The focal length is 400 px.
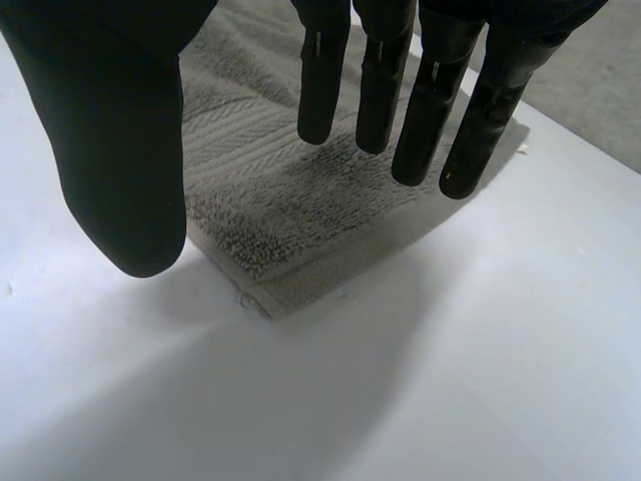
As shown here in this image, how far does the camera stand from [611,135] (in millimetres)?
528

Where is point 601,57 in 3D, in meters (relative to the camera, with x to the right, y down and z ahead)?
(0.369, -0.233, 0.507)

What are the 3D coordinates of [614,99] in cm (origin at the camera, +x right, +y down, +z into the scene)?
(39.1, -18.1, 51.4)

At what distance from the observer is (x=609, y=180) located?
0.492 metres

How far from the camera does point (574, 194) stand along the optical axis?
454 mm

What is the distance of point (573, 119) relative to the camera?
0.548 m

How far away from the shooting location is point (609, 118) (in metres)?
0.523

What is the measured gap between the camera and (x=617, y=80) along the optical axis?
506 millimetres

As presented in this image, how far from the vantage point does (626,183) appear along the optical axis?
1.634ft

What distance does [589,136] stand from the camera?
0.543 metres

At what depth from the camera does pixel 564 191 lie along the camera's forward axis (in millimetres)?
453

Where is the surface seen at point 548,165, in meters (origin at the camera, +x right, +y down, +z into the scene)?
(0.281, -0.087, 0.475)
